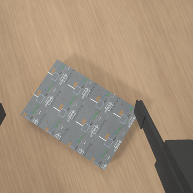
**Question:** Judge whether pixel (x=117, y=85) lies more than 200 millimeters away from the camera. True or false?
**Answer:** true

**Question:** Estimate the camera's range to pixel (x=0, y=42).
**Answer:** 34.4 centimeters

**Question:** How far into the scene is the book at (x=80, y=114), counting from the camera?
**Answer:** 31.0 centimeters

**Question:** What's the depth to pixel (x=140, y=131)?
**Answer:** 33.9 centimeters

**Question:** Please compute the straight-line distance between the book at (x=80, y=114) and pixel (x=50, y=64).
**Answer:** 12.9 centimeters

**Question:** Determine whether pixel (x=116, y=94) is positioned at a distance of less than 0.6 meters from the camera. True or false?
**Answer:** true

